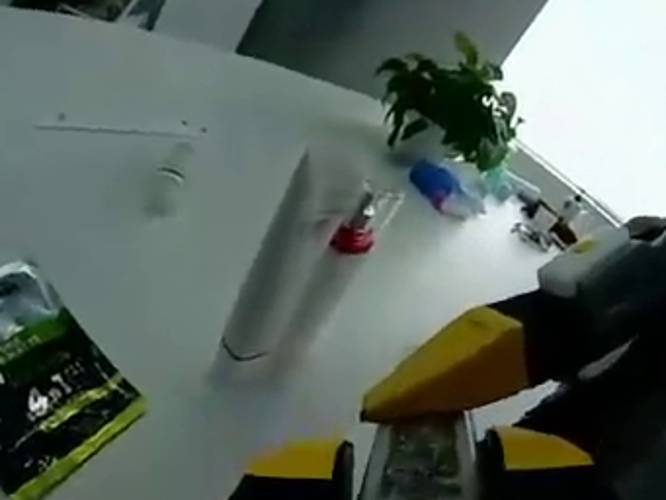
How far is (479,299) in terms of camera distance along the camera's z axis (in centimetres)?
59.6

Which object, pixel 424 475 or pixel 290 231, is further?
pixel 290 231

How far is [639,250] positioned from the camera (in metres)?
0.098

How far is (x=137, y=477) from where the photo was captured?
195mm

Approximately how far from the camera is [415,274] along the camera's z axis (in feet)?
1.835

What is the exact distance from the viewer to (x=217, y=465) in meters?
0.228

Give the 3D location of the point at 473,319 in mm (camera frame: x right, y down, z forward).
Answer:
(38, 19, 108)

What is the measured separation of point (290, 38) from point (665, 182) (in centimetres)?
319.6

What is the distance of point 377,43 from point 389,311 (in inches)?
112.73

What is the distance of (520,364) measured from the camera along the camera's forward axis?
9.8cm

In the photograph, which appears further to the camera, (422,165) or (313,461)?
(422,165)

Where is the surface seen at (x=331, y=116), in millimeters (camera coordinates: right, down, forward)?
(-13, -346, 1038)

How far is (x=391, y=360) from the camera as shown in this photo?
0.392m

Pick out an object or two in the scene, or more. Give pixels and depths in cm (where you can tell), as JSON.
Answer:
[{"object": "white table", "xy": [20, 147]}, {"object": "small clear bottle", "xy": [166, 186]}, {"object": "green packet", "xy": [30, 383]}, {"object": "tall white tube", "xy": [282, 272], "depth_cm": 23.2}, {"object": "potted plant", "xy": [450, 108], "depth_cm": 92.0}]

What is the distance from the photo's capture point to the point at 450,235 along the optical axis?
0.761m

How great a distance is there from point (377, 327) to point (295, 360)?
0.400 ft

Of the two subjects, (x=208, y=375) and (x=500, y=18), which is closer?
(x=208, y=375)

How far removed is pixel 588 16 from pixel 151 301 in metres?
2.745
